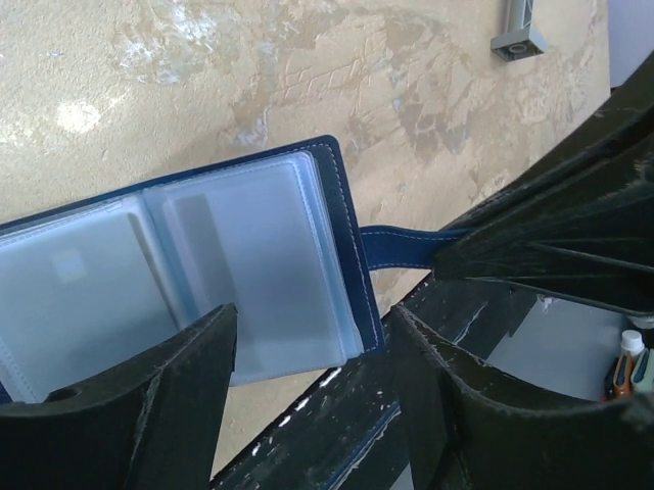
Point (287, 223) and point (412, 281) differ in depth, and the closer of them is point (287, 223).
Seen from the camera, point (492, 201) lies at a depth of 14.6 centimetres.
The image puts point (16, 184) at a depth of 13.4 centimetres.
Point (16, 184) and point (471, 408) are 15.5 centimetres apart.
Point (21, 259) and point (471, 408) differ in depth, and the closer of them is point (471, 408).
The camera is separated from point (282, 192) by 15.2 centimetres.
